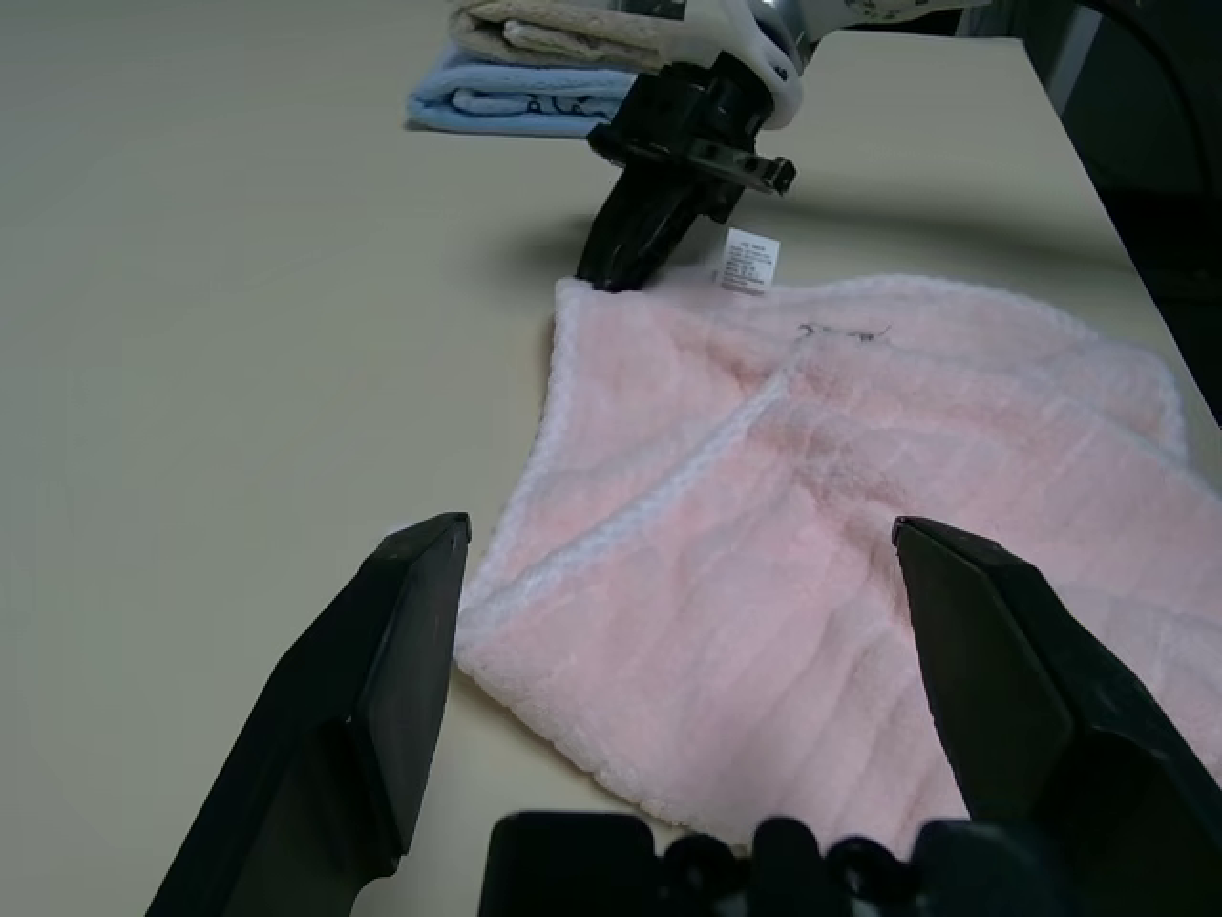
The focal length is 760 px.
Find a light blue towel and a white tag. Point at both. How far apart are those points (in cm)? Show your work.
Light blue towel: at (468, 96), depth ≈ 49.6 cm
White tag: at (749, 258), depth ≈ 35.8 cm
Difference across the image ≈ 21.9 cm
Depth difference = 49.6 - 35.8 = 13.8 cm
Distance = sqrt(difference across the image^2 + depth difference^2) = sqrt(21.9^2 + 13.8^2) = 25.9 cm
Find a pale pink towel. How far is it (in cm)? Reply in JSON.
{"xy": [684, 610], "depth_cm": 22.5}
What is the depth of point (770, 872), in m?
0.059
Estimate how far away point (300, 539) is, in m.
0.246
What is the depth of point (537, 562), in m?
0.229
